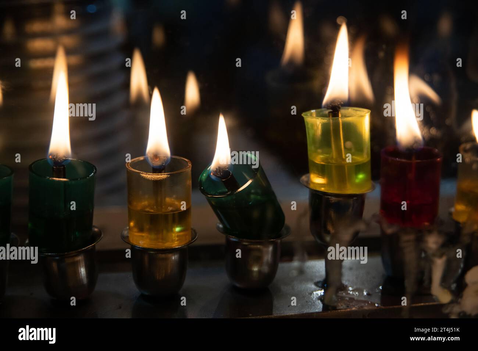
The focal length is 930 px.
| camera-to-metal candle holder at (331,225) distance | 513 millimetres |
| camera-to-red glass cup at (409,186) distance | 509 millimetres |
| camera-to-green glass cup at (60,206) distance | 487 millimetres |
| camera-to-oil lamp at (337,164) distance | 499 millimetres |
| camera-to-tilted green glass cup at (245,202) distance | 495 millimetres |
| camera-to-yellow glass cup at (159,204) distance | 490 millimetres |
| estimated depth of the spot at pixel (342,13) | 595 millimetres |
